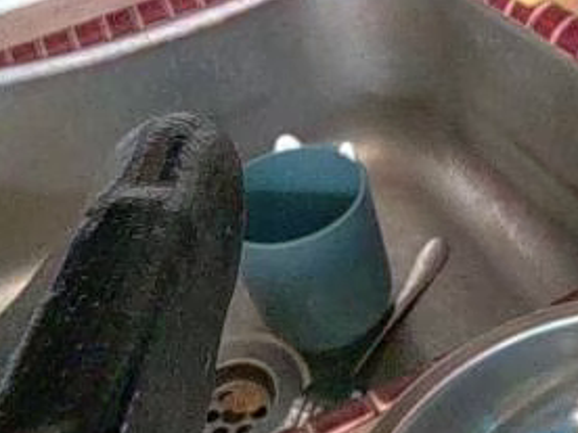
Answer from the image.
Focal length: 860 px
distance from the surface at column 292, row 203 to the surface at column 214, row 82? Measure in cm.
9.9 centimetres
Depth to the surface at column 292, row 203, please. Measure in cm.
47.4 centimetres
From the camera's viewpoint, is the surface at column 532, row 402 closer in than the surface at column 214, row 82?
yes
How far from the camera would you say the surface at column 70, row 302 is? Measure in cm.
6.8 centimetres
